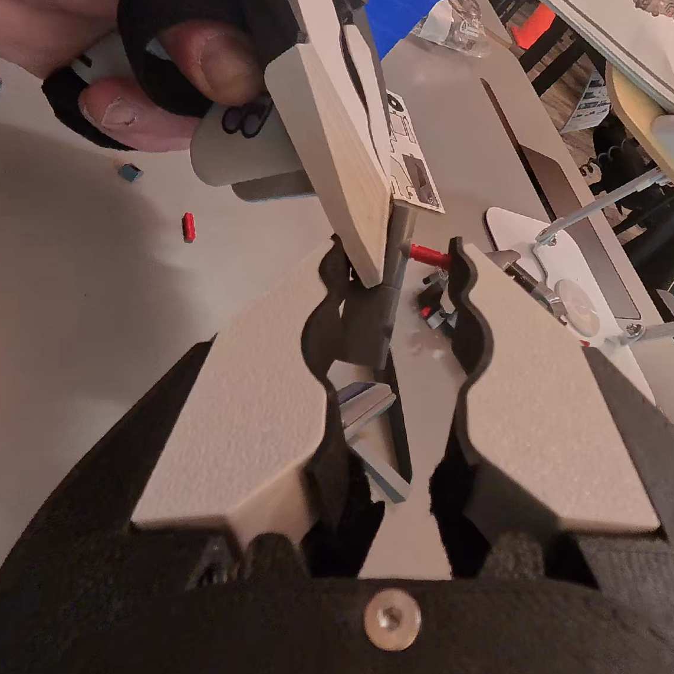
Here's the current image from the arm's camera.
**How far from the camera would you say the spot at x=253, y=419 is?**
About 3.2 in.

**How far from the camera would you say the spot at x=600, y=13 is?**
About 10.7 in.

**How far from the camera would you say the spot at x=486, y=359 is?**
About 3.4 in.

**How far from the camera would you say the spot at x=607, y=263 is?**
About 21.8 in.

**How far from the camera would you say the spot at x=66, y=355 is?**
About 8.1 in.

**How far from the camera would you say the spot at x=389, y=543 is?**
About 9.5 in.

